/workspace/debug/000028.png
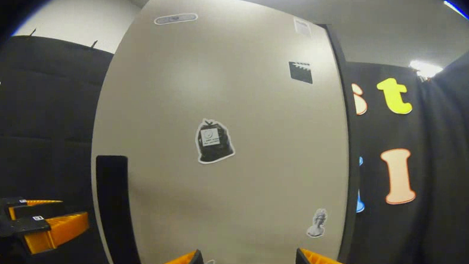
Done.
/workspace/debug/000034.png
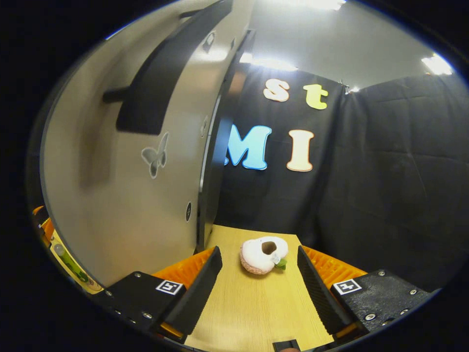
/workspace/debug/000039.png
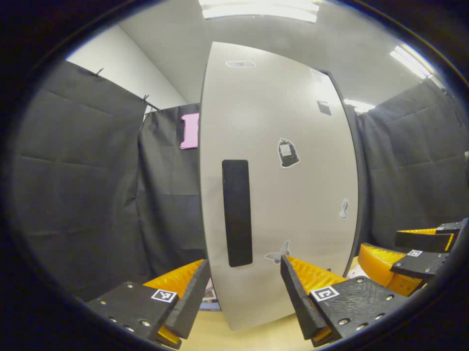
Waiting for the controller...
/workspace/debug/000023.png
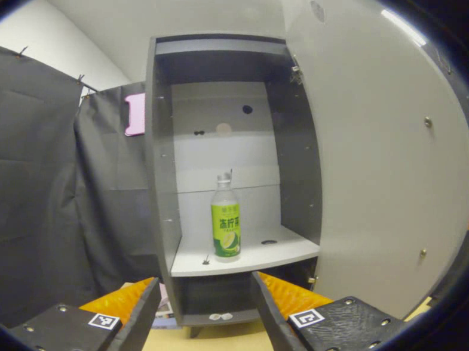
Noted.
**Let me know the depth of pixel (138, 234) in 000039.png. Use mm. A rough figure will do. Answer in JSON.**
{"value_mm": 866}

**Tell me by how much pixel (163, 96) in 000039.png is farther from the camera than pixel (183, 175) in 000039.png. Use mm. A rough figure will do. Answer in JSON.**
{"value_mm": 1069}

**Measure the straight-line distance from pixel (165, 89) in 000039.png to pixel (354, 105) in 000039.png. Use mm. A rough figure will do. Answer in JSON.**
{"value_mm": 2806}

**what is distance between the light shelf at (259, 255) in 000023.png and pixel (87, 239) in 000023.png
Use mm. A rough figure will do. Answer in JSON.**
{"value_mm": 1003}

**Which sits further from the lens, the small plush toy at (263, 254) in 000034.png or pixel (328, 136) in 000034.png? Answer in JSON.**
{"value": "pixel (328, 136) in 000034.png"}

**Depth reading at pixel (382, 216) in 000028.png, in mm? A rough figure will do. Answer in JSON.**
{"value_mm": 625}

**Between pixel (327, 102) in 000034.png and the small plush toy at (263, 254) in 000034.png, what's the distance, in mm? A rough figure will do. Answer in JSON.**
{"value_mm": 1278}

